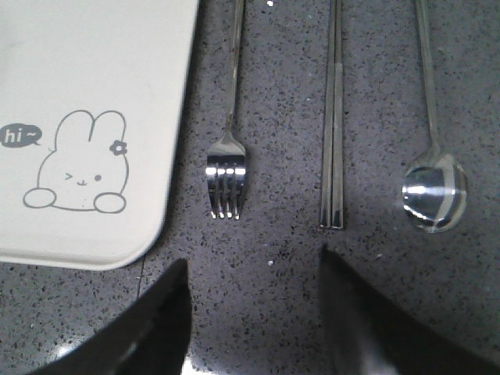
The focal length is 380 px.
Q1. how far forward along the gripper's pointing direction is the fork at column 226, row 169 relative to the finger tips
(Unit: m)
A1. roughly 0.122 m

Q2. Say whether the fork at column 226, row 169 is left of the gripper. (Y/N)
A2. Y

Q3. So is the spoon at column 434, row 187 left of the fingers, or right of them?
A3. right

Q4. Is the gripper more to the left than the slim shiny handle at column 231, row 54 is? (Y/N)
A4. N

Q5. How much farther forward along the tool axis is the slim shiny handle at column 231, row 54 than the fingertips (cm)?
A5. roughly 18.9 cm

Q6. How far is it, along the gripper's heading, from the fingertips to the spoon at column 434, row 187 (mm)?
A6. roughly 116 mm

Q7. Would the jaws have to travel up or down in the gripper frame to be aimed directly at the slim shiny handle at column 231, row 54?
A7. up

